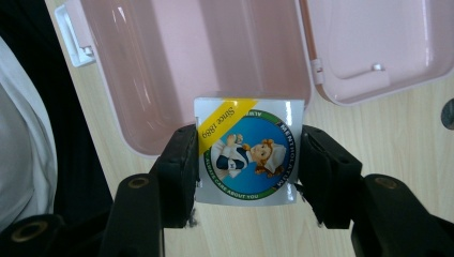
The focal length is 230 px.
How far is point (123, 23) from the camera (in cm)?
26.3
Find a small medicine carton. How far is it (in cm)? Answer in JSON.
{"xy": [250, 127], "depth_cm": 9.2}
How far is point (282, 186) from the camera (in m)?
0.096
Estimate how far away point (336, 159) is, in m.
0.073
